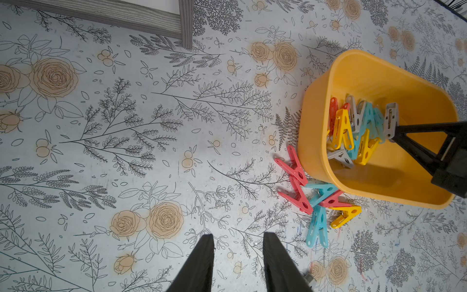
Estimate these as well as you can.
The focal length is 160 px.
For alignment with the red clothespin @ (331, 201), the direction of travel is right.
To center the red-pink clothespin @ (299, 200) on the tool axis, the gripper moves 8.8 centimetres to the right and 7.5 centimetres down.
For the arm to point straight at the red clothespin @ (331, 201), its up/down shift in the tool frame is 9.1 centimetres down.
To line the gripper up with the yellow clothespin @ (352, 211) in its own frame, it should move 18.0 centimetres to the right and 10.8 centimetres down.
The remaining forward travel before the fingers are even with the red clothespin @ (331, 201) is 12.0 centimetres.
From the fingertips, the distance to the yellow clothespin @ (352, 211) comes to 24.2 centimetres.
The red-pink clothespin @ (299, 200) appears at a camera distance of 22.5 centimetres.
